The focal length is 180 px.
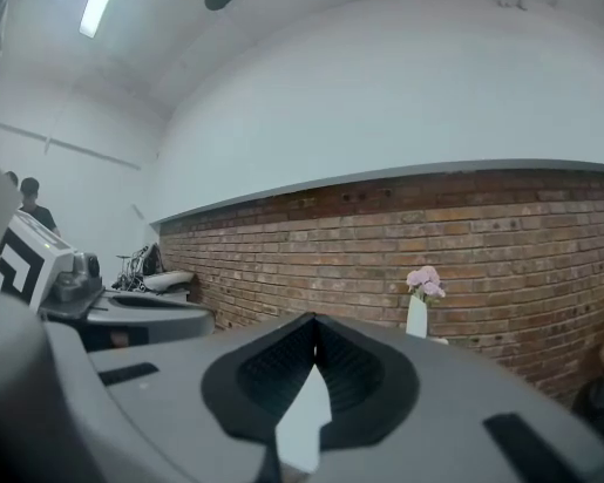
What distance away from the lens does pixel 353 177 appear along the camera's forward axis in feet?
2.18

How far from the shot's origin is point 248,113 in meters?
0.97

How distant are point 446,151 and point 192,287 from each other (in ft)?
6.08

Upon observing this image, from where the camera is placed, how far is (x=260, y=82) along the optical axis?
955mm

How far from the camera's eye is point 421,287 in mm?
503

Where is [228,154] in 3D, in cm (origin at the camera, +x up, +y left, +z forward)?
(54.8, 48.1, 102.5)

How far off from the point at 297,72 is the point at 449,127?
36.02 inches

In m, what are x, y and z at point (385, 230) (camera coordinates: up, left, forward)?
(0.044, -0.346, 0.685)

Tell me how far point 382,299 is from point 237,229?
937 millimetres

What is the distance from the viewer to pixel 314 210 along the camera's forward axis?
857 mm

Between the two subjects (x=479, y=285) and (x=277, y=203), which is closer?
(x=479, y=285)

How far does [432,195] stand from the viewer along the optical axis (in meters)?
0.59

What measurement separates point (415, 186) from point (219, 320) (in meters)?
1.44

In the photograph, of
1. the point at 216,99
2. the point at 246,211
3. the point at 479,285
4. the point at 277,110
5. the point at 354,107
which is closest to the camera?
the point at 479,285

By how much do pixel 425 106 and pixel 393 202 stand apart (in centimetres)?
42.2

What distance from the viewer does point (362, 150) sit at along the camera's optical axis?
1.993 ft

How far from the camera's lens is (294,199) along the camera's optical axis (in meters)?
0.92

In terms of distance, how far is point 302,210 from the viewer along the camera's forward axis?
2.936ft

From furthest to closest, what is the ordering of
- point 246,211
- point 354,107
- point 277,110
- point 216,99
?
point 216,99 > point 246,211 > point 277,110 > point 354,107

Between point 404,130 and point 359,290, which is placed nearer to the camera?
point 404,130

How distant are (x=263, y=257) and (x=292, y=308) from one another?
1.075 ft

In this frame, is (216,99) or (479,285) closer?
(479,285)

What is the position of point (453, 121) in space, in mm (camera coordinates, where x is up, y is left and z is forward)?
(442, -549, 429)
